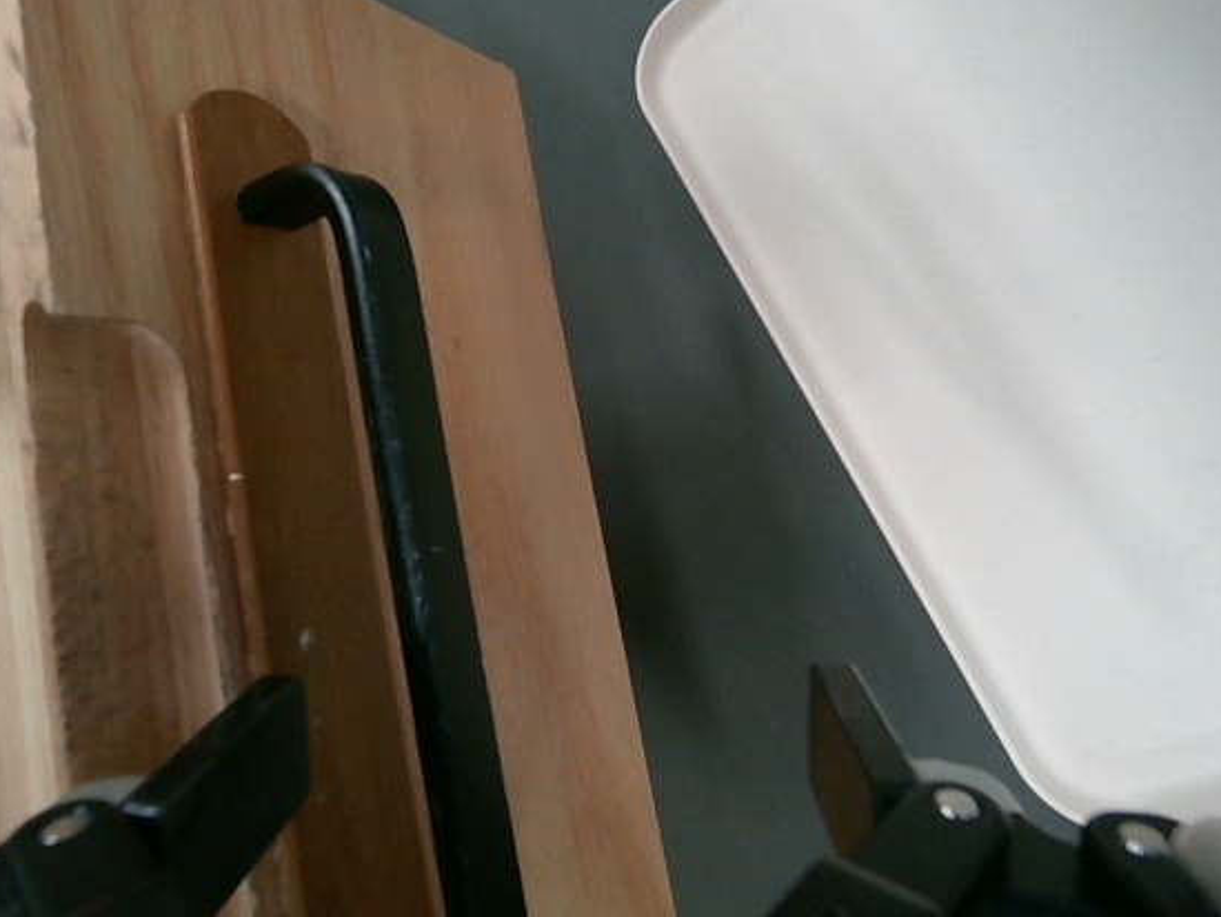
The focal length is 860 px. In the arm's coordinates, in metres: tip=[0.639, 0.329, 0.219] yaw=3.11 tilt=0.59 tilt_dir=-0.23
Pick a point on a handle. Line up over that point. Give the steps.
Handle: pixel (471, 827)
Where the gripper would land: (550, 678)
Error right in the picture ≈ 0.005 m, after correcting for the viewing angle (in raw pixels, the point is left of the landing spot)
Error up in the picture ≈ -0.014 m
Picture right, in the arm's axes = (cos(yaw), sin(yaw)) = (cos(3.11), sin(3.11)) = (-1.000, 0.032)
Picture up, in the arm's axes = (-sin(yaw), cos(yaw)) = (-0.032, -1.000)
Move = error right × picture right + error up × picture up = 0.005 × (-1.000, 0.032) + (-0.014) × (-0.032, -1.000) = (-0.005, 0.014) m
Target = tip + move = (0.639, 0.329) + (-0.005, 0.014) = (0.634, 0.343) m
Distance to move = √((-0.005)² + 0.014²) = 0.015 m
Lined up to begin with (within 0.02 m)? 0.015 < 0.02, so yes
